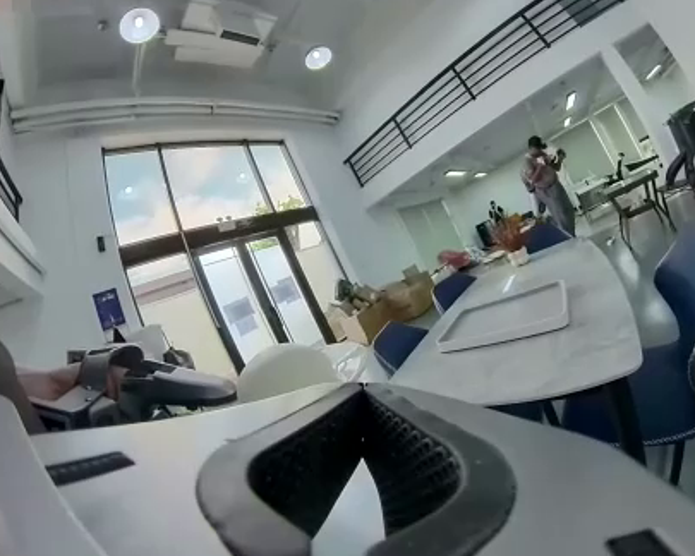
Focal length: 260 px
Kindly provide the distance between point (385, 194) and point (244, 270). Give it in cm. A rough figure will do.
Around 330 cm.
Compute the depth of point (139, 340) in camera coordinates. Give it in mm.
Around 2379 mm.
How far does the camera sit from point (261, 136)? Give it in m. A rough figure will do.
Around 4.72 m.
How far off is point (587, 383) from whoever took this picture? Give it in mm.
Around 313 mm.
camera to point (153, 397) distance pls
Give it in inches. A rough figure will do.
Around 8 in.
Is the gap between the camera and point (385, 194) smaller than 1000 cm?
Yes.
